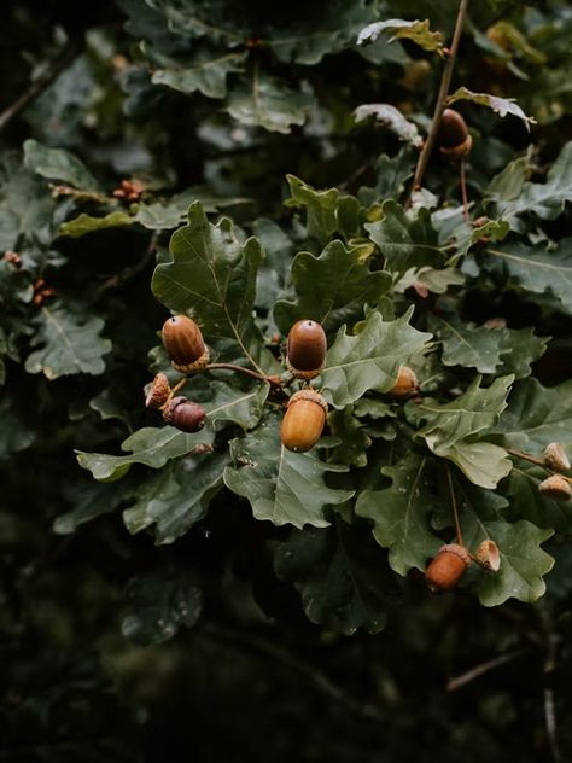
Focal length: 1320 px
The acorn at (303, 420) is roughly 0.6 in across.
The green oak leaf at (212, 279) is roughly 1.8 in across.
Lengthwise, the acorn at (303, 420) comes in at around 1.0 in.
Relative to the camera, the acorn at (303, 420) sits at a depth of 20.5 in.
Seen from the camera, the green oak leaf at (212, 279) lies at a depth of 22.1 in.
